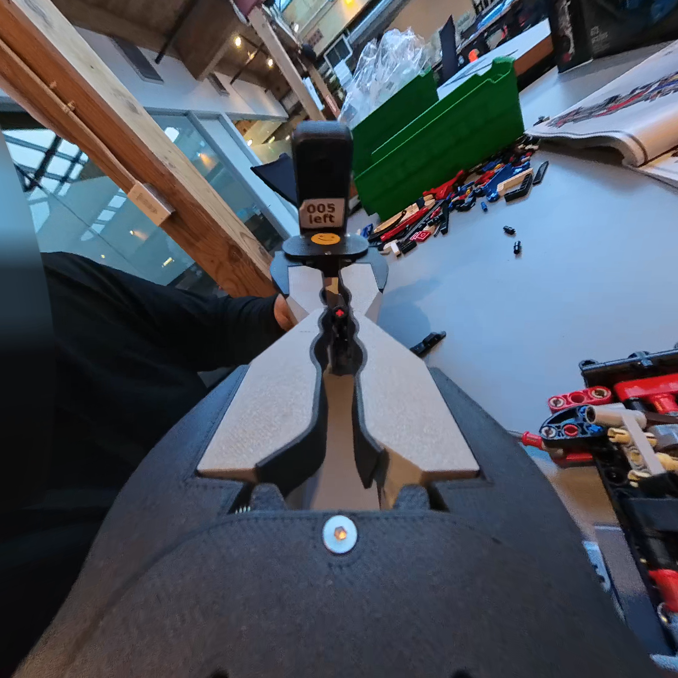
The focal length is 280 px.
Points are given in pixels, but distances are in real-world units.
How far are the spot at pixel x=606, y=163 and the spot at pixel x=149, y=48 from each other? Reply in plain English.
Straight-line distance, the spot at pixel x=606, y=163 to the spot at pixel x=149, y=48: 560.3 cm.
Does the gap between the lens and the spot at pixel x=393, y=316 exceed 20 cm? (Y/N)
Y
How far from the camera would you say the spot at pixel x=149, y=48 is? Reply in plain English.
The spot at pixel x=149, y=48 has a depth from the camera of 366.2 cm.
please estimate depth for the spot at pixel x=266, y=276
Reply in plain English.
In this image, the depth of the spot at pixel x=266, y=276 is roughly 108.1 cm.
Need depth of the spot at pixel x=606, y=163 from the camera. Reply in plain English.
Along the camera's viewing axis, the spot at pixel x=606, y=163 is 28.2 cm out.
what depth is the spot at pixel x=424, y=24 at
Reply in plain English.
The distance from the camera to the spot at pixel x=424, y=24 is 492.6 cm.
